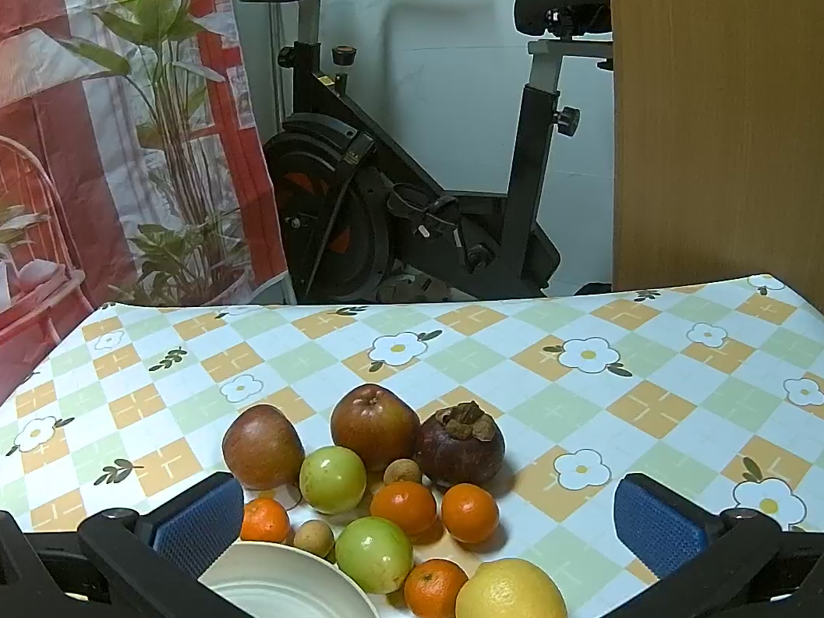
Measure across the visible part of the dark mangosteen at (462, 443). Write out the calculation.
Actual size ≈ 5.8 cm
Opposite edges: (415, 445), (504, 443)
Apparent size = √((504 − 415)² + (445 − 443)²) = 89 px
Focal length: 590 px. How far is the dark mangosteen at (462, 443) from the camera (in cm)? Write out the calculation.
Depth = focal length × actual size / apparent size = 590 × 5.8 / 89 = 38.4 cm
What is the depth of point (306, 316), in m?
0.620
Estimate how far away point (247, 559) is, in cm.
33.4
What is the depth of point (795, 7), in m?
0.409
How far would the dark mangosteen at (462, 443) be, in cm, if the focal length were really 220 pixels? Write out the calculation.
Depth = focal length × actual size / apparent size = 220 × 5.8 / 89 = 14.3 cm
